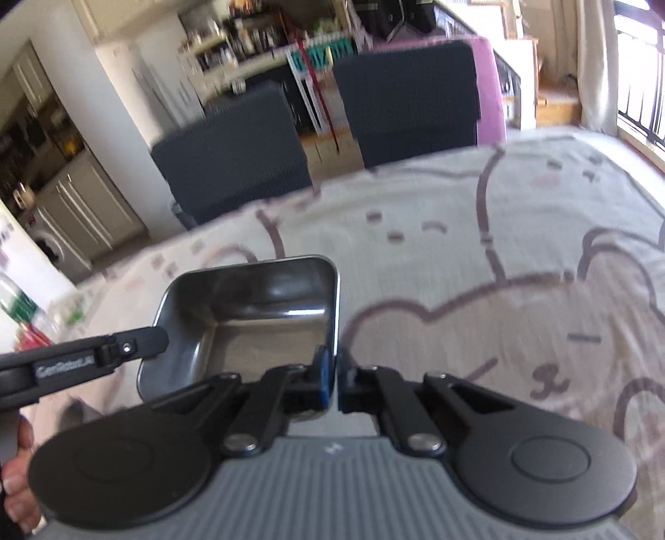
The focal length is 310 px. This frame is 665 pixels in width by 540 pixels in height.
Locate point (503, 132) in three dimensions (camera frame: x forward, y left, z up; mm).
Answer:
(1506, -1038, 906)

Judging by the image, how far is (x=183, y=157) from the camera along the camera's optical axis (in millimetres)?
697

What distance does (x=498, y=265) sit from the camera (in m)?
0.266

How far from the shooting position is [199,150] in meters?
0.698

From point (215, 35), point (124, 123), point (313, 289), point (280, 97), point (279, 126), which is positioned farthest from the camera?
point (124, 123)

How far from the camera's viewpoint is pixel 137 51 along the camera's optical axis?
1.427 meters

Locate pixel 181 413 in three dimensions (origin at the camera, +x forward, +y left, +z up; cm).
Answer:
(7.0, 4.0, -3.5)

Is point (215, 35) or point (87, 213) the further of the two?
point (87, 213)

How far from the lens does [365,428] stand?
0.697 ft

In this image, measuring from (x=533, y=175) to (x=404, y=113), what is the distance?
535 millimetres

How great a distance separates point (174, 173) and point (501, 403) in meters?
0.869

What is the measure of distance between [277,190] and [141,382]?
0.754 meters

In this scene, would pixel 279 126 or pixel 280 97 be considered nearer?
pixel 280 97

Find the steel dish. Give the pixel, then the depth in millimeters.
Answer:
(249, 310), 218 millimeters

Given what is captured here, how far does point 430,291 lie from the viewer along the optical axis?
272 mm

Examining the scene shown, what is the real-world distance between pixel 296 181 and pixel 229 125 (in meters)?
0.253

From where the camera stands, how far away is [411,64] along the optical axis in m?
0.631

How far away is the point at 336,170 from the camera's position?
6.243 ft
